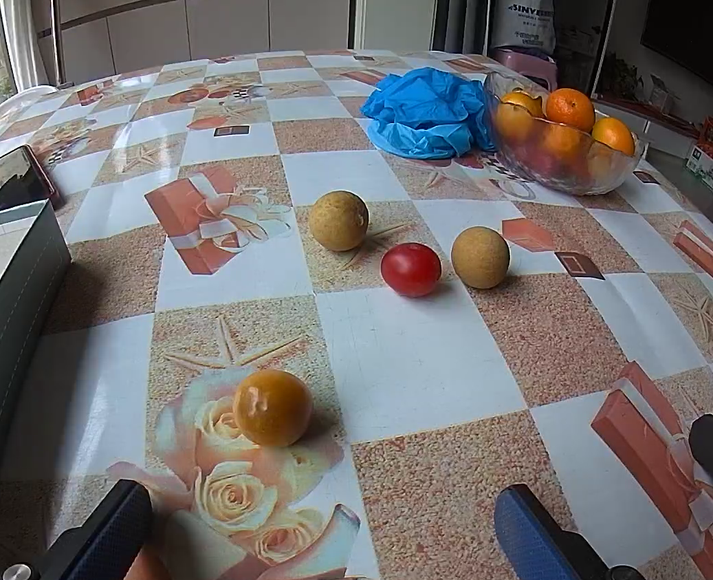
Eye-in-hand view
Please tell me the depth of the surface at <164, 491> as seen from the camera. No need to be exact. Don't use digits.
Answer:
one hundred two millimetres
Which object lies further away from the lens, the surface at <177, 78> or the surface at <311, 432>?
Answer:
the surface at <177, 78>
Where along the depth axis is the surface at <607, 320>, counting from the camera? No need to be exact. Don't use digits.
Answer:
one hundred seventy-three millimetres
